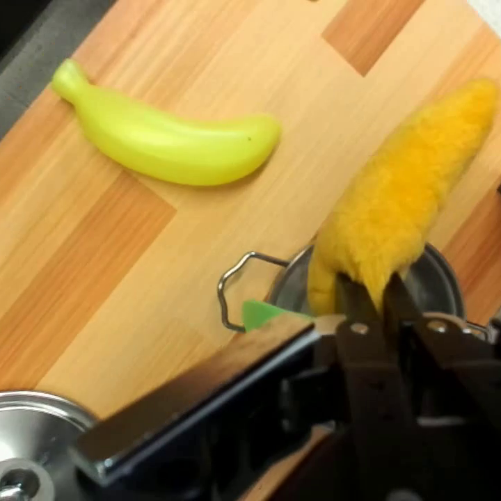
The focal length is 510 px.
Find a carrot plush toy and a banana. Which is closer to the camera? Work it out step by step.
Carrot plush toy: at (399, 192), depth ≈ 16.0 cm
Banana: at (171, 142), depth ≈ 21.1 cm
Comparison: 16.0 < 21.1
Answer: carrot plush toy
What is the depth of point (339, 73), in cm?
25.0
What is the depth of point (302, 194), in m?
0.254
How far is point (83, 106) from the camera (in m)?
0.208
